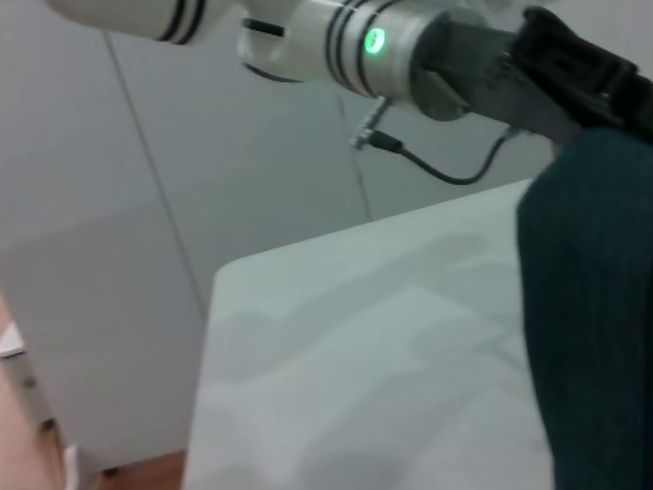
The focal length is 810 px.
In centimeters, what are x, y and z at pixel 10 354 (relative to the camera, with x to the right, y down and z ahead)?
(-71.5, 24.7, 192.4)

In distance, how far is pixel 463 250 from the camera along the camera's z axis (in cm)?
69.1

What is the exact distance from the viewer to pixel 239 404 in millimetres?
544

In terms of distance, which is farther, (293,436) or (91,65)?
(91,65)

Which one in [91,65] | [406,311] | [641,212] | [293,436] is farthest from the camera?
[91,65]

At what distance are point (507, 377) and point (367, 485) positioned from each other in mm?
118

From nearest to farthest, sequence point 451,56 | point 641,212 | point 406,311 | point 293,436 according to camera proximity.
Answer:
point 641,212, point 451,56, point 293,436, point 406,311

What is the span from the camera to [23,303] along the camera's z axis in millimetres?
1703

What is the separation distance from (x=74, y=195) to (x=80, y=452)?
574 mm

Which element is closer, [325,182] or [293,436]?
[293,436]

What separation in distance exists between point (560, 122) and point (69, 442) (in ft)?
5.562

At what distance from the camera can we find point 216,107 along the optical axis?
5.225ft

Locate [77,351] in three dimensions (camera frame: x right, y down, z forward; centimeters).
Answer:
(-51.5, 22.1, 174.8)

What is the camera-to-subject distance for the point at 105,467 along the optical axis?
6.081ft

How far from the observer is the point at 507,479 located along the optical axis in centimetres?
41.1

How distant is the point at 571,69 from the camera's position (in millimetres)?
318

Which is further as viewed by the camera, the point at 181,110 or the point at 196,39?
the point at 181,110

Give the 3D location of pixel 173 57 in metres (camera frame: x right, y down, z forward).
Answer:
(-0.288, -0.354, 1.561)

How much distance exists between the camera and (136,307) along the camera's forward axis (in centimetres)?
171.9

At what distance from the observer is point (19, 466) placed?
1929 millimetres

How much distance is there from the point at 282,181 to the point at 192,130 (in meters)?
0.201

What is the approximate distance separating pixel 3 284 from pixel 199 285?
381mm

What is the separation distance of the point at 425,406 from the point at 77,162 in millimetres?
1271
